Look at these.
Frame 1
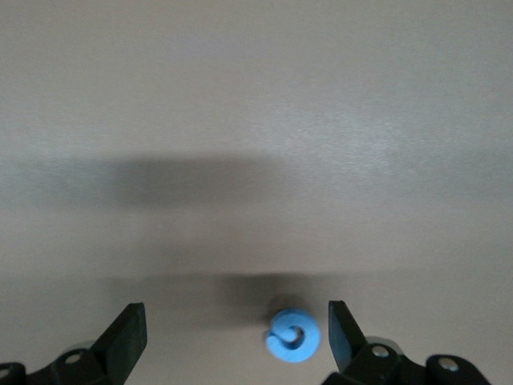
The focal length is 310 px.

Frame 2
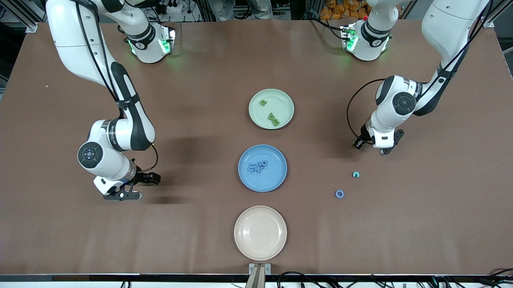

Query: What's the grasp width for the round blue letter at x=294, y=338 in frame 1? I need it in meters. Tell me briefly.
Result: About 0.033m.
